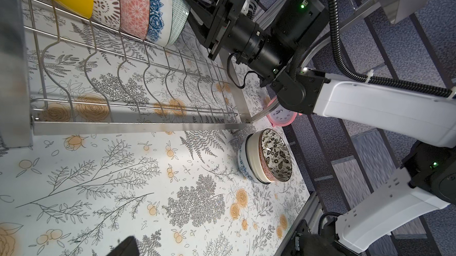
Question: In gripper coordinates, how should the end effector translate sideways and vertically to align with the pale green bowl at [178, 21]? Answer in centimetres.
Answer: The gripper should go 6.7 centimetres to the left and 12.9 centimetres up.

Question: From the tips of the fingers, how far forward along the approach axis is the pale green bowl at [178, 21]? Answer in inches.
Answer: Roughly 10.6 inches.

